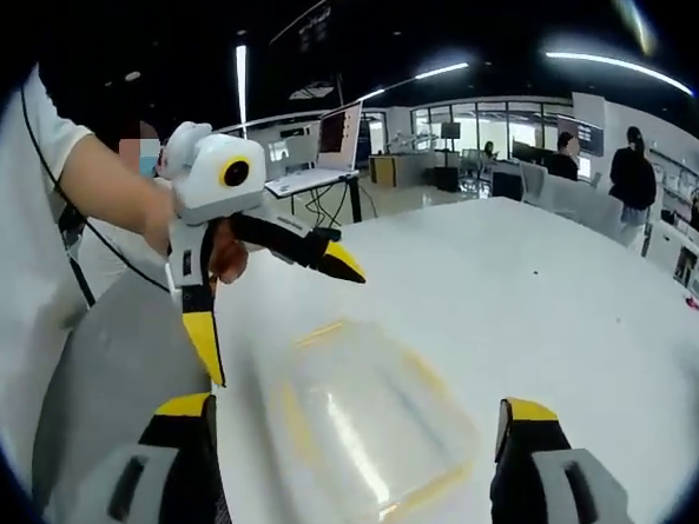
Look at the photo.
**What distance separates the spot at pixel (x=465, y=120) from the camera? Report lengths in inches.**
~183.3 in

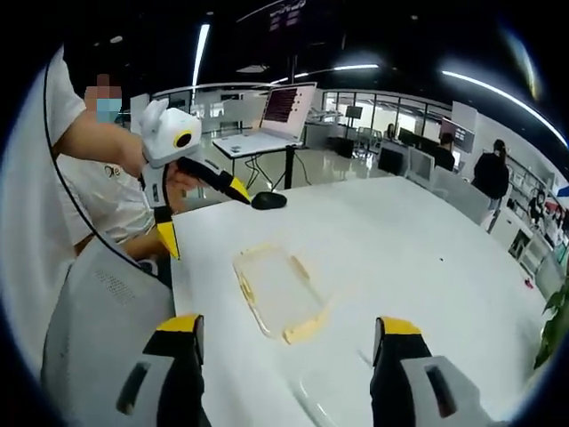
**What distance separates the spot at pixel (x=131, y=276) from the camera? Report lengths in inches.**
~8.2 in

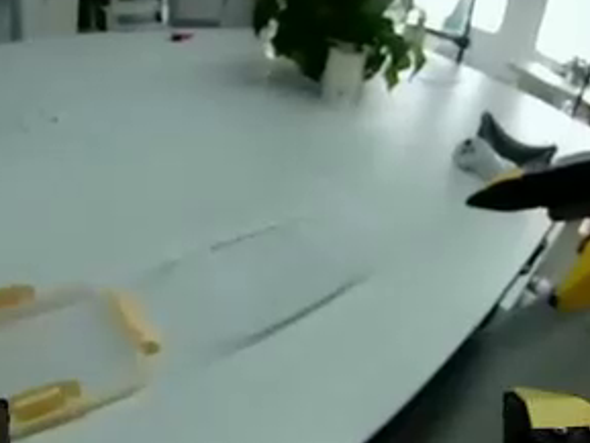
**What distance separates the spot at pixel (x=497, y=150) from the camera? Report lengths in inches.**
~30.9 in

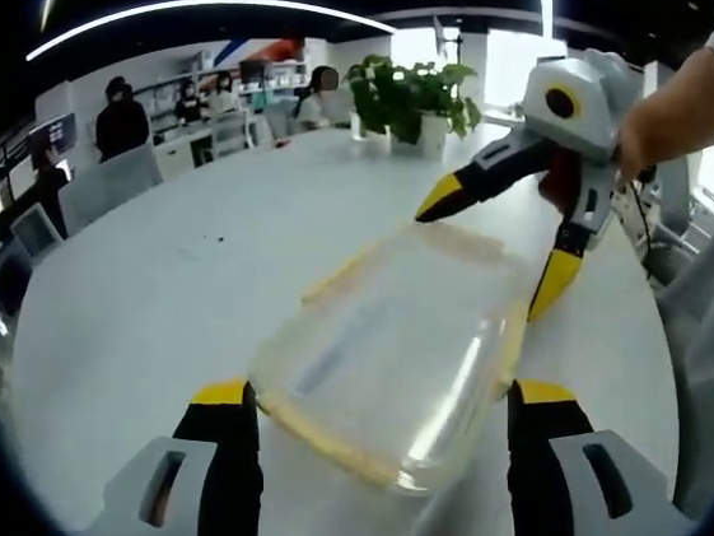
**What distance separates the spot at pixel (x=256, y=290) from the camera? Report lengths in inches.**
~10.5 in

